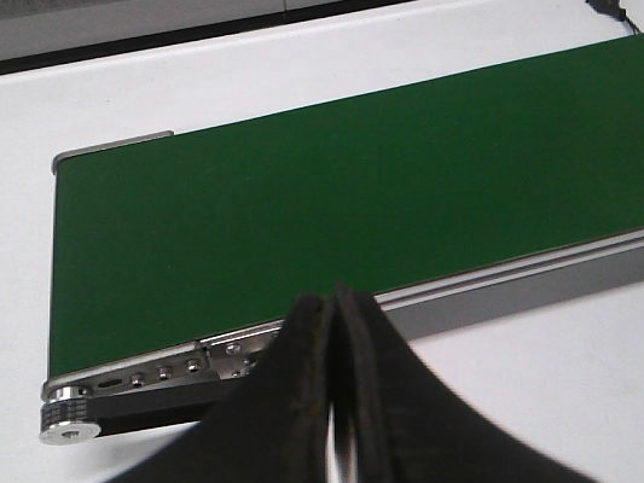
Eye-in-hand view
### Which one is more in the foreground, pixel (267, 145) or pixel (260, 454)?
pixel (260, 454)

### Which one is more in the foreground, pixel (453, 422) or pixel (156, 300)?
pixel (453, 422)

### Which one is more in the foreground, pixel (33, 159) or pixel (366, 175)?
pixel (366, 175)

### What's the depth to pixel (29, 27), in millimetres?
roughly 508 millimetres

